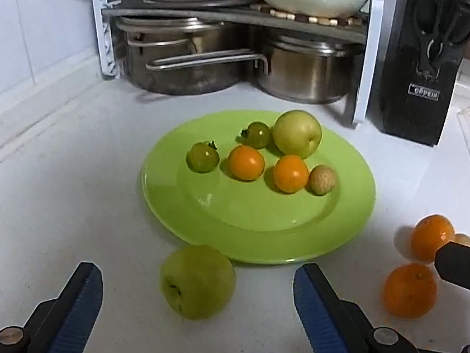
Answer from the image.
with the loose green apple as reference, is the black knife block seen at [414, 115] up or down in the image up
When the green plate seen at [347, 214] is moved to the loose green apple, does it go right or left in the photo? left
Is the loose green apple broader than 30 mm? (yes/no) Yes
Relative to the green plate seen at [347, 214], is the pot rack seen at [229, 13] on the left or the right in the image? left
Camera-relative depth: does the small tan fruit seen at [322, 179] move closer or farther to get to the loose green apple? closer
